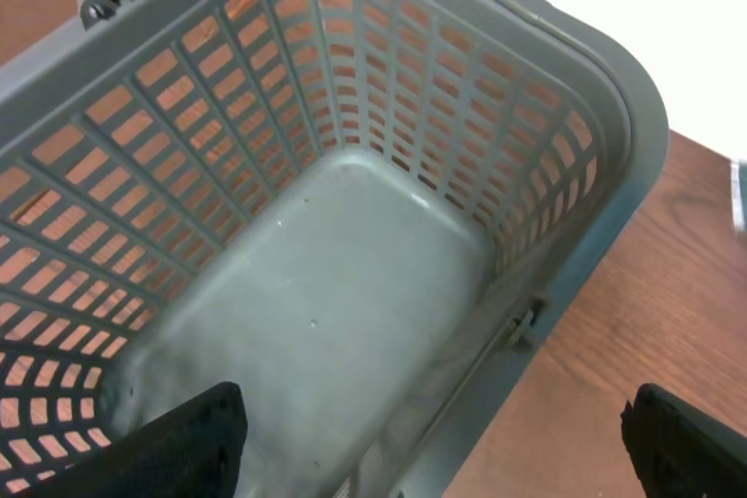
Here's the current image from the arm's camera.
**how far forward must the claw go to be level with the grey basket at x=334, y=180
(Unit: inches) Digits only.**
15.7

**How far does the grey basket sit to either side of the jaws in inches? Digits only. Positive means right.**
-4.2

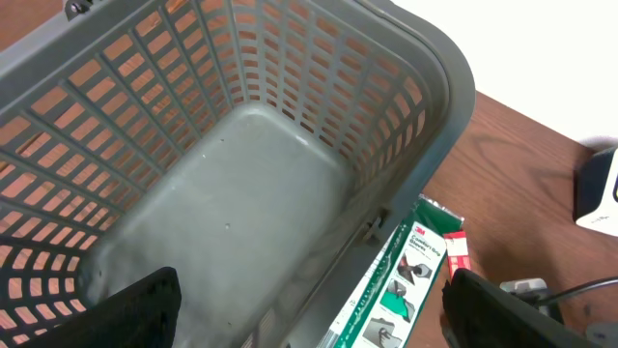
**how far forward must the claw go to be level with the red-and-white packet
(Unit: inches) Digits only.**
11.9

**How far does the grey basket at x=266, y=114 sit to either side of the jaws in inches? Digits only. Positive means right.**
-2.8

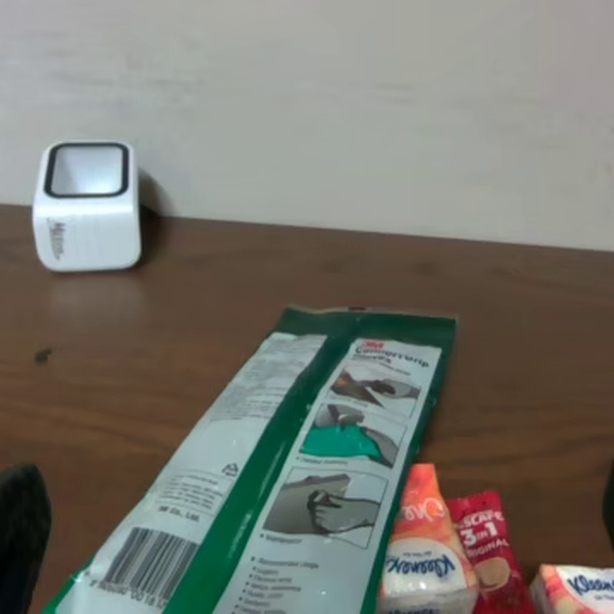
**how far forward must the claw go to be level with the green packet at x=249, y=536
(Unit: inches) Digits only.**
4.5

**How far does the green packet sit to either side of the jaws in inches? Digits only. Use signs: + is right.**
-1.2

